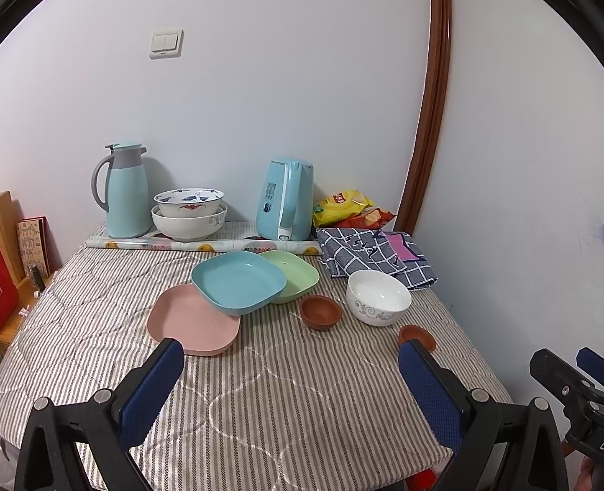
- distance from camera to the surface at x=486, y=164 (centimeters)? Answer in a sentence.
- Looking through the camera, the surface at x=486, y=164 is about 51.4 cm away.
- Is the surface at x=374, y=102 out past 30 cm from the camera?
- yes
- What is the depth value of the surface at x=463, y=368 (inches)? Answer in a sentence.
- The range from the camera to the surface at x=463, y=368 is 14.1 in.
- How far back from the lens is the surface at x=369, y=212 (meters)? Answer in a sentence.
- The z-distance from the camera to the surface at x=369, y=212 is 0.667 m.
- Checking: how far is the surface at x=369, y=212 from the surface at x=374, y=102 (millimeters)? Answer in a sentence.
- The surface at x=369, y=212 and the surface at x=374, y=102 sit about 346 mm from each other.
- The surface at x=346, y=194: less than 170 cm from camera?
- yes
